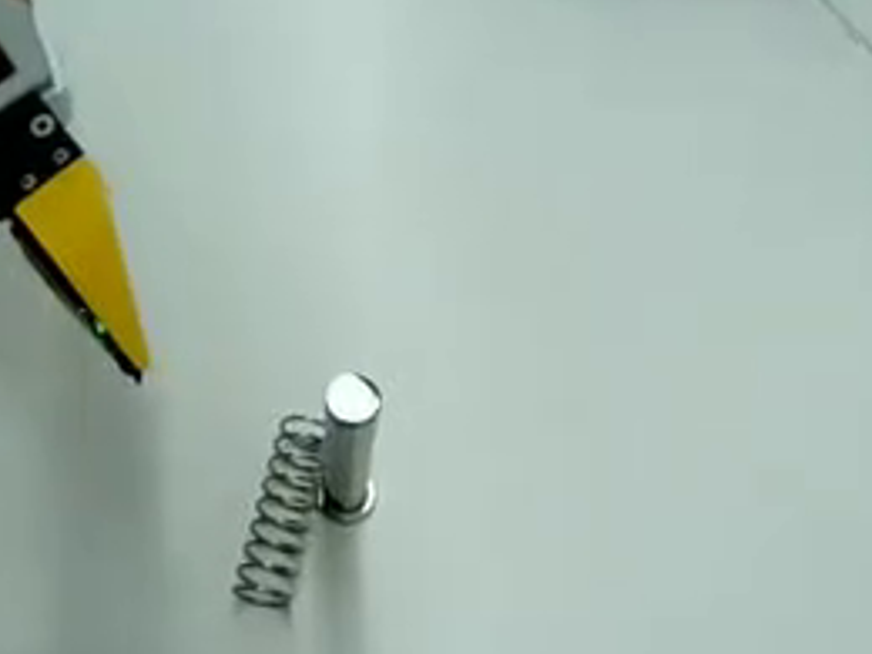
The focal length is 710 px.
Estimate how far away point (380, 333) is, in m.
0.221
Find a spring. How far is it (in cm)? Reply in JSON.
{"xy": [276, 545], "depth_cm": 18.3}
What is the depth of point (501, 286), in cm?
23.5
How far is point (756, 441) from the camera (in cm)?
21.7
